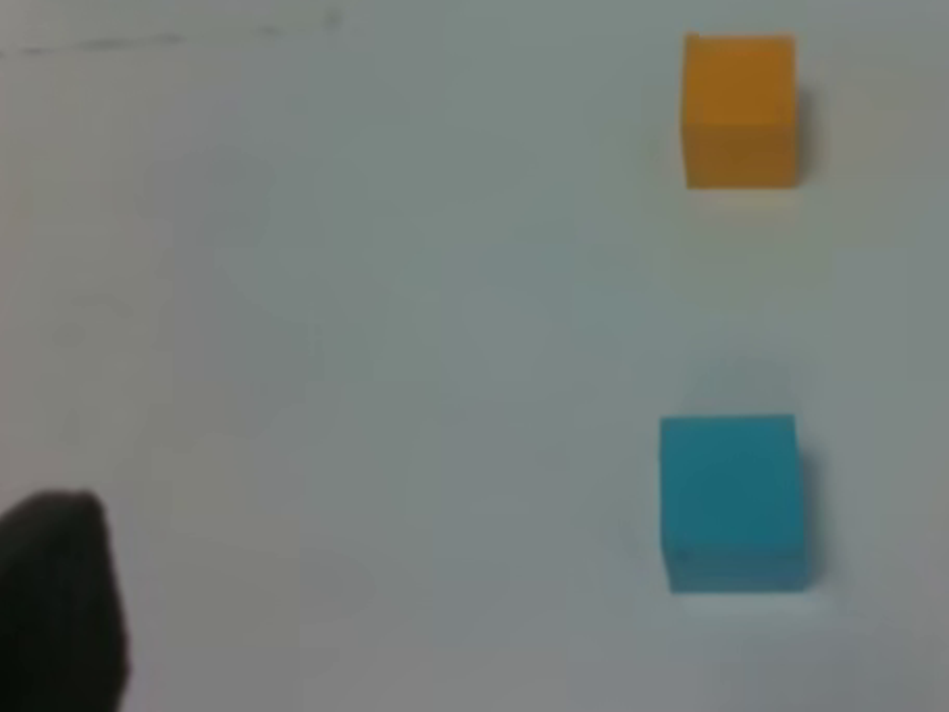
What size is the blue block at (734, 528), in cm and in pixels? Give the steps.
Physical span ≈ 4.7 cm
Edges: (734, 417), (734, 592)
Span in pixels = 592 − 417 = 175 px
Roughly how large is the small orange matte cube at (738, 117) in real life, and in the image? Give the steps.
Physical span ≈ 5.0 cm
Edges: (738, 36), (738, 188)
Span in pixels = 188 − 36 = 152 px
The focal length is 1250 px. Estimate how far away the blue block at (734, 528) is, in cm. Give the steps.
Distance from the camera = focal length × physical span ÷ span in pixels = 1250 × 4.7 ÷ 175 = 33.6 cm
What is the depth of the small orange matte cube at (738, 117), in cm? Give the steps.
Distance from the camera = focal length × physical span ÷ span in pixels = 1250 × 5.0 ÷ 152 = 41.1 cm
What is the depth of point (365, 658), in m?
0.35
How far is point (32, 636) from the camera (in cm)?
10.1
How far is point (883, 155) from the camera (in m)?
0.42
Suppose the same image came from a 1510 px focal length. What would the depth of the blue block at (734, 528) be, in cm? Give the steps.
Distance from the camera = focal length × physical span ÷ span in pixels = 1510 × 4.7 ÷ 175 = 40.6 cm
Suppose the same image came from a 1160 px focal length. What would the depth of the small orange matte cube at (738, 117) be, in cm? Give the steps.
Distance from the camera = focal length × physical span ÷ span in pixels = 1160 × 5.0 ÷ 152 = 38.2 cm
